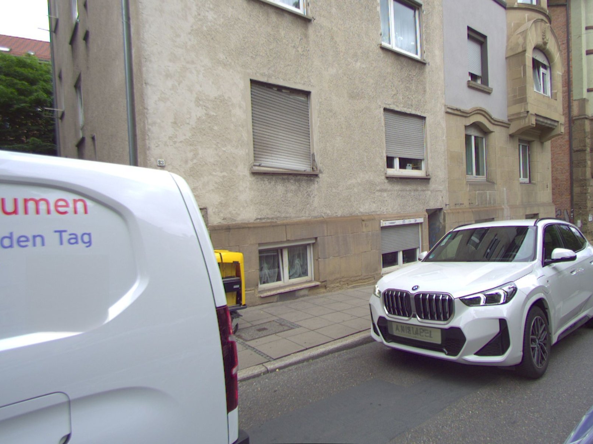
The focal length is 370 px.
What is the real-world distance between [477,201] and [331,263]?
680 cm

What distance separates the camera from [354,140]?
8508 millimetres

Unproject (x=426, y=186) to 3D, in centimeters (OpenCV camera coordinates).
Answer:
(370, -97, 1020)

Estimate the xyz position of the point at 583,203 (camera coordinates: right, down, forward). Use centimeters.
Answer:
(1568, -97, 1921)

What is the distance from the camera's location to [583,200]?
756 inches

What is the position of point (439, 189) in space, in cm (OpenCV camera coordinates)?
(423, -91, 1060)

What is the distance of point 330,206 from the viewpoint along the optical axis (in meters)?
8.10

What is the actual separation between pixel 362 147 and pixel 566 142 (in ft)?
58.1

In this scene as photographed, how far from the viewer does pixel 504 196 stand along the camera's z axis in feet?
43.2

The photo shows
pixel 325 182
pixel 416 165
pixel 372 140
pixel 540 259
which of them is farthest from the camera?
pixel 416 165

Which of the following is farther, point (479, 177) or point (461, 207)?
point (479, 177)

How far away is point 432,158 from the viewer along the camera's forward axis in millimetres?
10419

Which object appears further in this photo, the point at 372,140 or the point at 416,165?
the point at 416,165

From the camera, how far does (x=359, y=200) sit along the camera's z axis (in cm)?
865

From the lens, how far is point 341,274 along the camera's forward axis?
26.8ft

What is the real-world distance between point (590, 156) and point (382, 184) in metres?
17.0

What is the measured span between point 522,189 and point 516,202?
916 millimetres

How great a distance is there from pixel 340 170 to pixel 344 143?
61cm

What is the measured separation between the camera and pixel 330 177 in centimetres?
809

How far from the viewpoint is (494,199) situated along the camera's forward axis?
12.7 metres

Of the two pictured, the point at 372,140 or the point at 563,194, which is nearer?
the point at 372,140

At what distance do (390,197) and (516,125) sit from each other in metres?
7.67

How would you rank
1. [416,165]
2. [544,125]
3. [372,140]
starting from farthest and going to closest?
[544,125] > [416,165] > [372,140]
